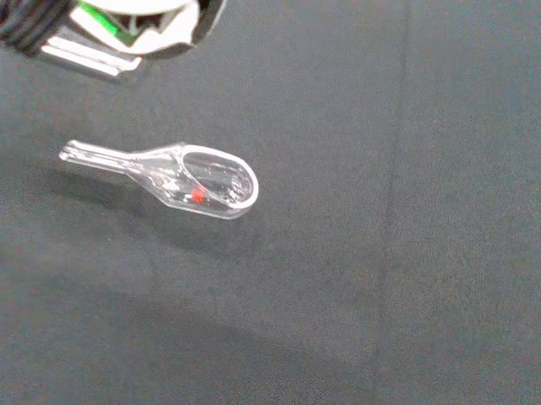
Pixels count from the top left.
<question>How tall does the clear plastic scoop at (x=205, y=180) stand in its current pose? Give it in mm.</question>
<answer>roughly 30 millimetres</answer>
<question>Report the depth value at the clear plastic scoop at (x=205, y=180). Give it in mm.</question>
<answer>roughly 289 millimetres</answer>
